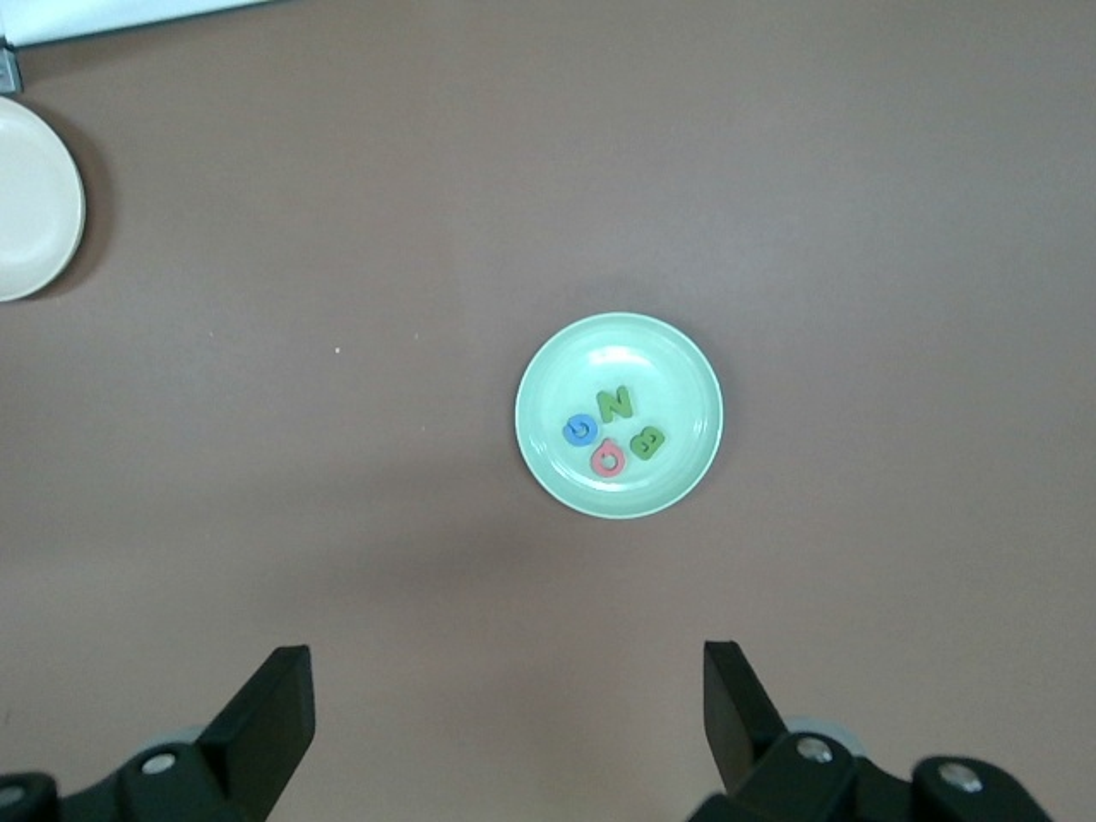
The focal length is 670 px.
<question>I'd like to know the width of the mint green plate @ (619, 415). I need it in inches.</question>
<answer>~7.8 inches</answer>
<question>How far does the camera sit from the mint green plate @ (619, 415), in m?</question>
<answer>~0.657 meters</answer>
